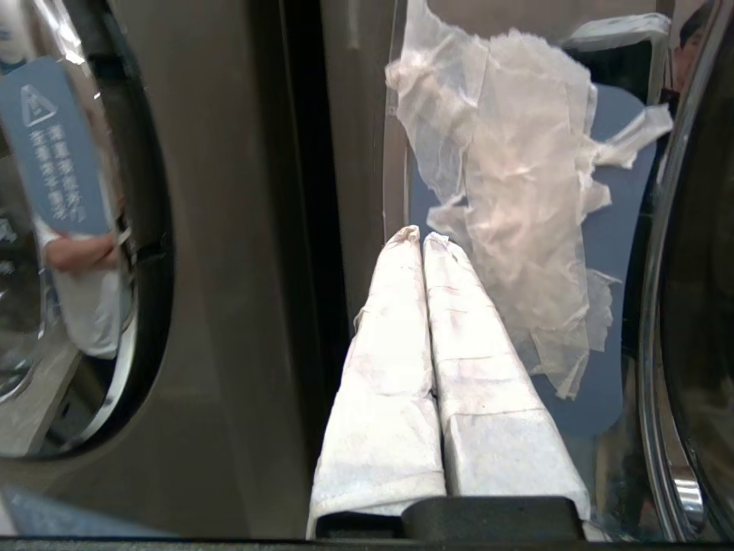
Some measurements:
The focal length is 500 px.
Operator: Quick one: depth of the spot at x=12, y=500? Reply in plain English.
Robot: The spot at x=12, y=500 is at a depth of 51.0 cm.
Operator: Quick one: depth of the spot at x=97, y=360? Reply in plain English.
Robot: The spot at x=97, y=360 is at a depth of 36.4 cm.
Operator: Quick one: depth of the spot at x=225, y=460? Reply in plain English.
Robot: The spot at x=225, y=460 is at a depth of 38.2 cm.
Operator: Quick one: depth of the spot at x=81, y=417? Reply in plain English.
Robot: The spot at x=81, y=417 is at a depth of 40.7 cm.
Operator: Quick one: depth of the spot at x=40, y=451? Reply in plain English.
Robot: The spot at x=40, y=451 is at a depth of 45.1 cm.
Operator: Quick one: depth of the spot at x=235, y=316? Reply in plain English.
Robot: The spot at x=235, y=316 is at a depth of 33.7 cm.
